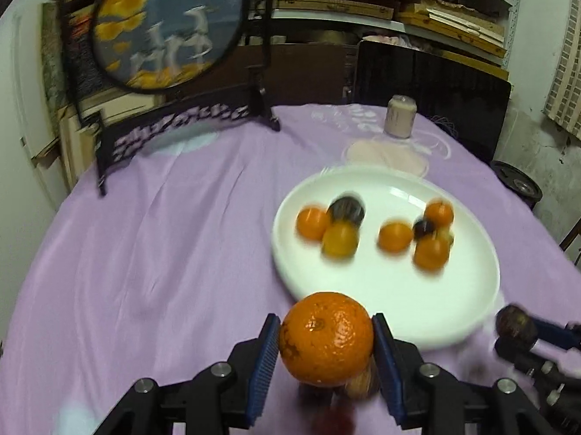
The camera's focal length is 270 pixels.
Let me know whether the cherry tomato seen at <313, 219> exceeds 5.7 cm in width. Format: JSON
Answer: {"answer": false}
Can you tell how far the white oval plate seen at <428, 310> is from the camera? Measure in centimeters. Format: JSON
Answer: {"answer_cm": 24.5}
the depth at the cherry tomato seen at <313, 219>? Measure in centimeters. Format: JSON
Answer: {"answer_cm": 27.5}
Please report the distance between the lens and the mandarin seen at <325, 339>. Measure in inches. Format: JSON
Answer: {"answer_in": 4.0}
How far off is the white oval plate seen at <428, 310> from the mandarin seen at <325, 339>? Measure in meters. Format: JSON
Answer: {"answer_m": 0.179}
